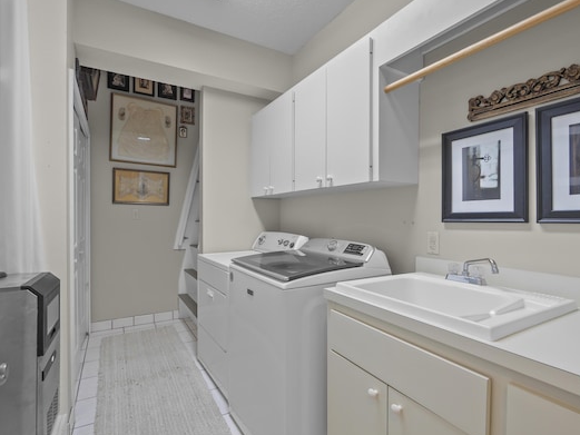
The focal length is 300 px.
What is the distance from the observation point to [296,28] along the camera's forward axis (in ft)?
7.97

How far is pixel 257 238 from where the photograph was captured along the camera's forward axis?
2876 mm

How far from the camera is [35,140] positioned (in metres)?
1.61

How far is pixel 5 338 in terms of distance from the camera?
3.54ft

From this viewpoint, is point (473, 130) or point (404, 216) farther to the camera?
point (404, 216)

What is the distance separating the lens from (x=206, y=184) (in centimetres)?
266

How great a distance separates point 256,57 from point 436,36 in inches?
67.5

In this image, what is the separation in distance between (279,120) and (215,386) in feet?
6.84

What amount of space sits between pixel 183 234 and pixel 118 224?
2.26 feet

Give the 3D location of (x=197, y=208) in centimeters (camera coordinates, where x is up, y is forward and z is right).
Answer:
(11, 378, -114)

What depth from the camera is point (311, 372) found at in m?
1.45

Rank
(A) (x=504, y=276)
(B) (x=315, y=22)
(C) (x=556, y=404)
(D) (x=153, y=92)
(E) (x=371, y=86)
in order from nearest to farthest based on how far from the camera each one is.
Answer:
(C) (x=556, y=404) → (A) (x=504, y=276) → (E) (x=371, y=86) → (B) (x=315, y=22) → (D) (x=153, y=92)

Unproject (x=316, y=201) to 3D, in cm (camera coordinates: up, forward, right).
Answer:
(13, 254, 22)

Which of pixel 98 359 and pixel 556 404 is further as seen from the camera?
pixel 98 359

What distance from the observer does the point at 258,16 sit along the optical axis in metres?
2.28

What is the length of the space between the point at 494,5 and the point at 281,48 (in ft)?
6.32

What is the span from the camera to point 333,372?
1310 millimetres

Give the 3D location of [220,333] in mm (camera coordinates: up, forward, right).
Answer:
(-808, 2122, -480)

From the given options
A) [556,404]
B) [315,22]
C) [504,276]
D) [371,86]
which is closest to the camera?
[556,404]

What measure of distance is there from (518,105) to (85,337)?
3.90 meters

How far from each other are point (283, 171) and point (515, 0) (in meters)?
1.56

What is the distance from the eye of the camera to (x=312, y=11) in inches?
88.0

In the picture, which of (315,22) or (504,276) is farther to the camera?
(315,22)
